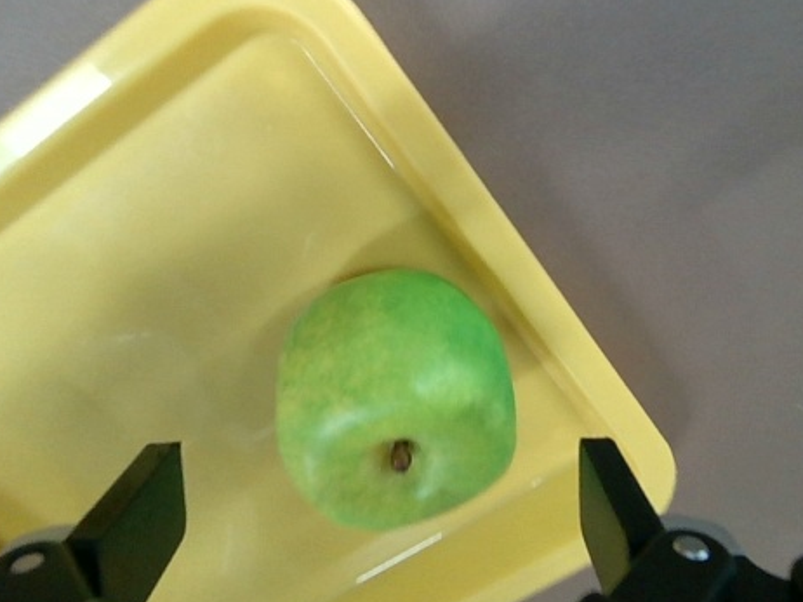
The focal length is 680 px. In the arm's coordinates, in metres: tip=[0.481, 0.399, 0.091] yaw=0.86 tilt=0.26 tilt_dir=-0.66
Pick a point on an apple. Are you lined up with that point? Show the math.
Apple: at (397, 397)
Going straight down, the gripper lands at: (385, 383)
Offset right in the picture ≈ 0.003 m
Offset up in the picture ≈ -0.004 m
Picture right, in the arm's axes = (cos(yaw), sin(yaw)) = (cos(0.86), sin(0.86)) = (0.652, 0.758)
Picture up, in the arm's axes = (-sin(yaw), cos(yaw)) = (-0.758, 0.652)
Move = offset right * picture right + offset up * picture up = 0.003 * (0.652, 0.758) + (-0.004) * (-0.758, 0.652) = (0.005, 0.000) m
Goal = tip + move = (0.481, 0.399) + (0.005, 0.000) = (0.486, 0.399) m
Distance to move = sqrt(0.005^2 + 0.000^2) = 0.005 m
Lined up (within 0.02 m)? 0.005 < 0.02, so yes
